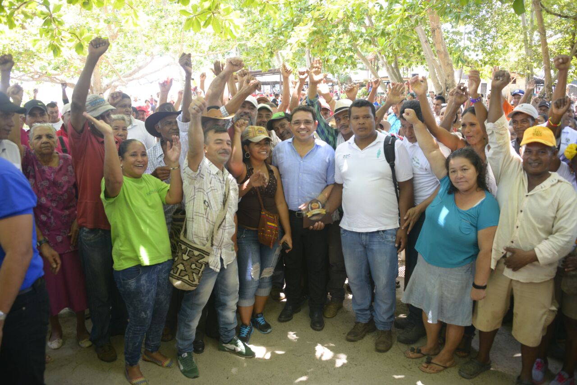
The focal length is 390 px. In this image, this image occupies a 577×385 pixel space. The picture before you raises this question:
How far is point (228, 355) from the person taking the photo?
12.5 ft

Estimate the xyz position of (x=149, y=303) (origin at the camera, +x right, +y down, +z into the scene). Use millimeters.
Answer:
(-1107, 883, 3150)

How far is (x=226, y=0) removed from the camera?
165 inches

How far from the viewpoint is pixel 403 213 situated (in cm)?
390

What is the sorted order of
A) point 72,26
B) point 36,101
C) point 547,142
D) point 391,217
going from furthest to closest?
point 72,26 > point 36,101 > point 391,217 > point 547,142

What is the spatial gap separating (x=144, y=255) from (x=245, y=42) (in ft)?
26.2

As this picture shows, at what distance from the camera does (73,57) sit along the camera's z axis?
14477 mm

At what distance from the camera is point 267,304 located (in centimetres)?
483

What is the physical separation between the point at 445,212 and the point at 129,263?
2.61 meters

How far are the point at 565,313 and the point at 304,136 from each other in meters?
2.74

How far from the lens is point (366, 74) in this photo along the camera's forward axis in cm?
3816

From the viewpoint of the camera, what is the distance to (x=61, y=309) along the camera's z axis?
3672mm

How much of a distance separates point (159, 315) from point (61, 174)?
5.13 feet

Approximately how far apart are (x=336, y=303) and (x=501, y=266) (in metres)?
1.92

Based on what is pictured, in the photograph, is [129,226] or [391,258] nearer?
[129,226]

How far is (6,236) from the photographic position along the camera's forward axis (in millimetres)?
1957

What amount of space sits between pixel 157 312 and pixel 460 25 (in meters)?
8.20

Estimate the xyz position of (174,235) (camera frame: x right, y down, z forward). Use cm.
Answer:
(-101, 38, 349)

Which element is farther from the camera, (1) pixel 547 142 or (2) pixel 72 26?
(2) pixel 72 26

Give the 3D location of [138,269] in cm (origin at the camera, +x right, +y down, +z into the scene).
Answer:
(-119, 61, 311)

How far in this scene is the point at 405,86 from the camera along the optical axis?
14.8ft

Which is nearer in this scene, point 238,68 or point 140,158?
point 140,158

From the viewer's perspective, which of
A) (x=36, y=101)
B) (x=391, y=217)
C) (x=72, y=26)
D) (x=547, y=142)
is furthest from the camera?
(x=72, y=26)
